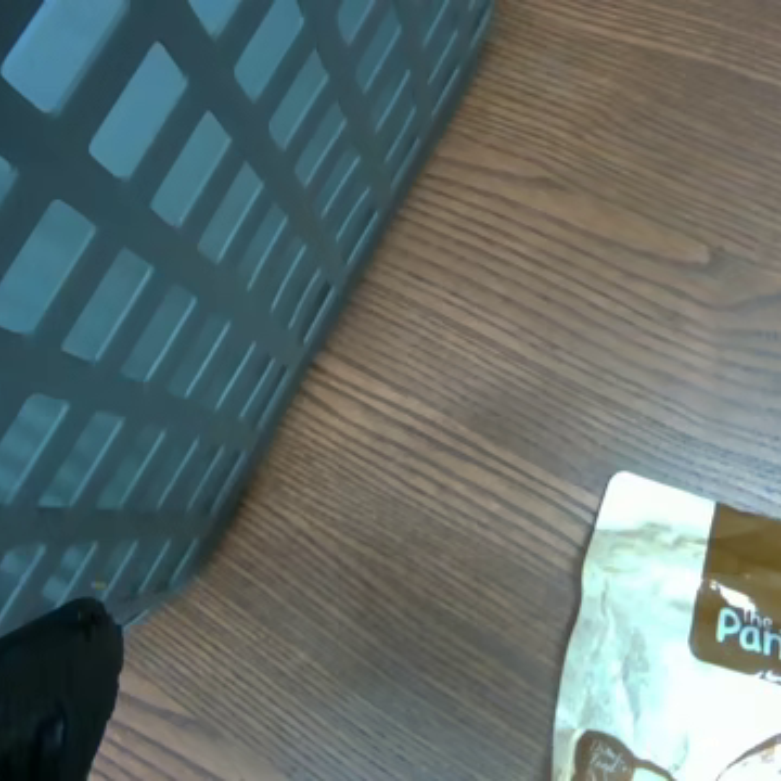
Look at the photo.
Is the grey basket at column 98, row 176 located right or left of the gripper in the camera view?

left

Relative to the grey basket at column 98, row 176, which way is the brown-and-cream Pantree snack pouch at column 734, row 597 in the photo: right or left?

right

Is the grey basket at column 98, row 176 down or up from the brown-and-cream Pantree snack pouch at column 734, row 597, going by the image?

up

